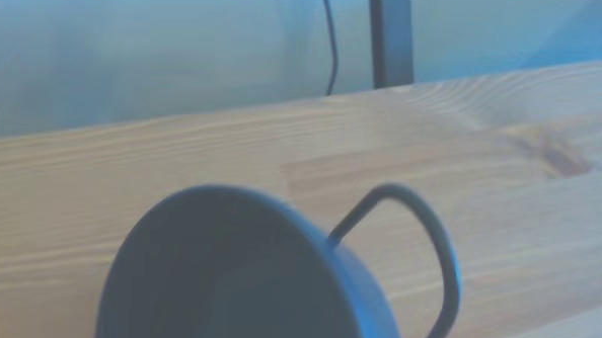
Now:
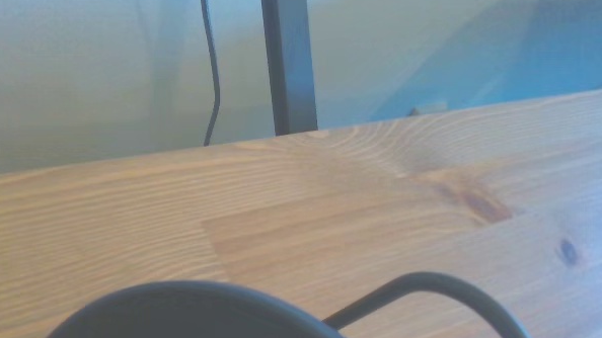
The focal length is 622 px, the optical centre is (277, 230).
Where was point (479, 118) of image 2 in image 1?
[576, 74]
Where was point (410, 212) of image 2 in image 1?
[481, 163]
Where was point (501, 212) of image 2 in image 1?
[579, 166]
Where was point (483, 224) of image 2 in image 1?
[558, 177]
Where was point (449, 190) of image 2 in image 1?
[527, 144]
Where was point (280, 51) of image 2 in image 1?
[382, 9]
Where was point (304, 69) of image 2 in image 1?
[405, 26]
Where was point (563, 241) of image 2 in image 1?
out of view
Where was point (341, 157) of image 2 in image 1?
[419, 111]
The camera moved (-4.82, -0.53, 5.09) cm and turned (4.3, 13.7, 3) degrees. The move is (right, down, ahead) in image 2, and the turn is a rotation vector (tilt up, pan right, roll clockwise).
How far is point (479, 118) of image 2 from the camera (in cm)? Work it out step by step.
Match in image 1: (576, 74)
Lens distortion: small
Without the rotation = (576, 74) rotated by (-4.3, -13.7, -3) degrees = (399, 123)
Shift in x = 399 - 479 = -80 px
Pixels from centre = 399 - 277 = 122 px
Depth = (focal length * move right - pixels from centre * move ahead) / shift = (622 * (-4.82) - 122 * 5.09) / (-80) = (-2998.04 - 620.98) / (-80) = -3619.02 / (-80) = 45.2 cm
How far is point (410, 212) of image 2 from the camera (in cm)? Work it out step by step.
Match in image 1: (481, 163)
Lens distortion: small
Without the rotation = (481, 163) rotated by (-4.3, -13.7, -3) degrees = (322, 206)
Shift in x = 322 - 410 = -88 px
Pixels from centre = 322 - 277 = 45 px
Depth = (focal length * move right - pixels from centre * move ahead) / shift = (622 * (-4.82) - 45 * 5.09) / (-88) = (-2998.04 - 229.05) / (-88) = -3227.09 / (-88) = 36.7 cm
